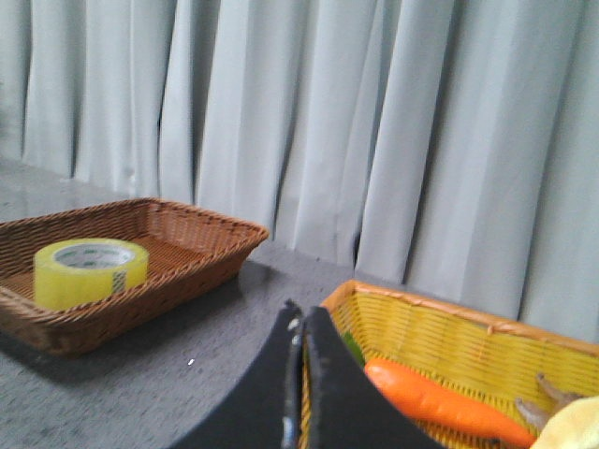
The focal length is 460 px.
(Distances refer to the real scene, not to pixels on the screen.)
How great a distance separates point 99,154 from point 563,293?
2.968 feet

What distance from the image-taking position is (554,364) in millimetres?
434

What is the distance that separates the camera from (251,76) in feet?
2.464

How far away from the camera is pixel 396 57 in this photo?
641 mm

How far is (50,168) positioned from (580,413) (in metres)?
1.124

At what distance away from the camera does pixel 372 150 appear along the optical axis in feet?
2.271

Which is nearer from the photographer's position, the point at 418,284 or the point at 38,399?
the point at 38,399

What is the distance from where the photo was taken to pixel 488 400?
0.437 metres

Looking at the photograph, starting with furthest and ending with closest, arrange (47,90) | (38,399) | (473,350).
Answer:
(47,90), (473,350), (38,399)

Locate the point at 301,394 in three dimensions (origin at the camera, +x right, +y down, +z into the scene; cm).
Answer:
(0.0, 3.3, 8.5)

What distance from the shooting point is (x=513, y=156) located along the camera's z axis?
1.971 ft

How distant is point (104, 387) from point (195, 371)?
3.04 inches

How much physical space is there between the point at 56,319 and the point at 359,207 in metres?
0.455

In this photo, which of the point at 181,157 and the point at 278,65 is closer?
the point at 278,65

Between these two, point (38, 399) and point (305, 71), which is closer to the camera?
point (38, 399)

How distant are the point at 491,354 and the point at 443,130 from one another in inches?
13.15

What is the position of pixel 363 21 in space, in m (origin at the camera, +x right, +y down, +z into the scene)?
(0.086, -0.274, 0.652)

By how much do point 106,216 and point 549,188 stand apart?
614 mm

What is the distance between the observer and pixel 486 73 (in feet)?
2.009

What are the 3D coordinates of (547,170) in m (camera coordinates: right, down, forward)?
(0.327, -0.059, 0.616)

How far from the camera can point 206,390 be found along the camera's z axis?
40.3cm

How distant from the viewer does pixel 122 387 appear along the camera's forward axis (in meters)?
0.393

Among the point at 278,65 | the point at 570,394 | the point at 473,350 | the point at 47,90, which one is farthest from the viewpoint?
the point at 47,90
